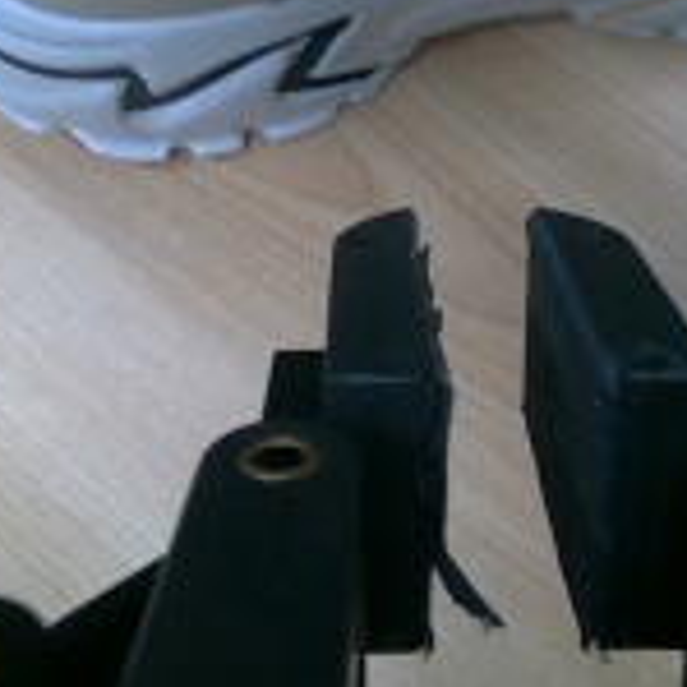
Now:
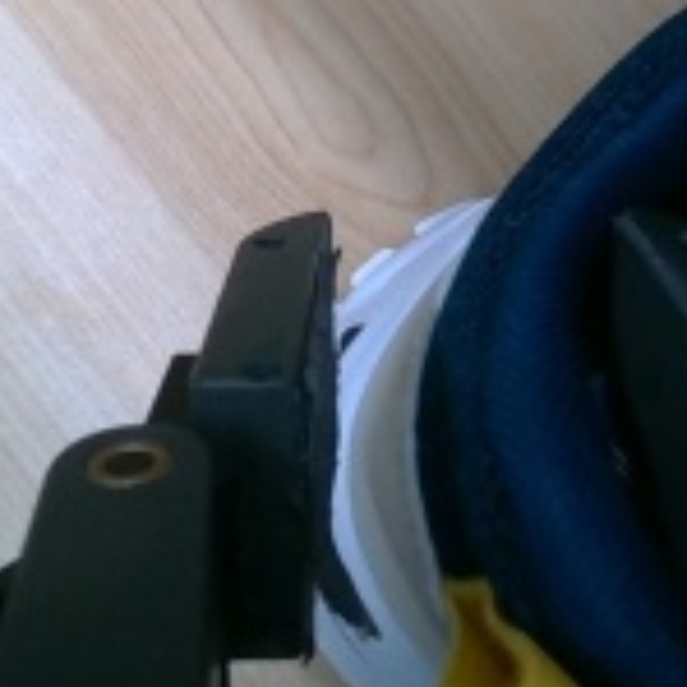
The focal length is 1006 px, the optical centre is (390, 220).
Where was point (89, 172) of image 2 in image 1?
out of view
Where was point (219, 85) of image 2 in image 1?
hidden
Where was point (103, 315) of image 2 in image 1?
out of view
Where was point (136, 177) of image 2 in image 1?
out of view
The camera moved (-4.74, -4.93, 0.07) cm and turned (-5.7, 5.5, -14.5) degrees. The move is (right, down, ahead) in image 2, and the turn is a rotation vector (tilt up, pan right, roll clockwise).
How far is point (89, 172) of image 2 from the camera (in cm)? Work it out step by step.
In image 1: out of view, so can't triangulate
Estimated depth ≈ 18.3 cm
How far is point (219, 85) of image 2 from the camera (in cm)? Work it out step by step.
In image 1: hidden, so can't triangulate
Estimated depth ≈ 18.5 cm
